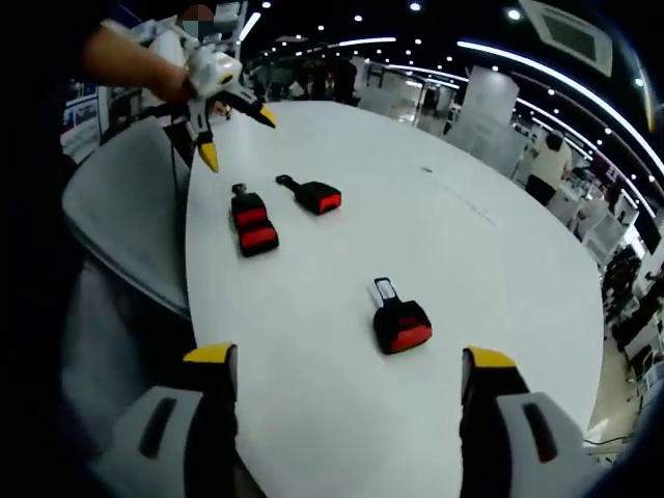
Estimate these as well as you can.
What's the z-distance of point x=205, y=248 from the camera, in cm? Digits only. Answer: 26.9
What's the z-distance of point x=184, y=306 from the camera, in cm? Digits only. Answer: 20.7
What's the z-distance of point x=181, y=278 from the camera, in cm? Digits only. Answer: 24.0
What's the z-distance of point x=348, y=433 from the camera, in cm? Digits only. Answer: 14.1
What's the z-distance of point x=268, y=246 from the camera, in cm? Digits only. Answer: 26.9
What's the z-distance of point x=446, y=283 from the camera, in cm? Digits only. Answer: 27.4
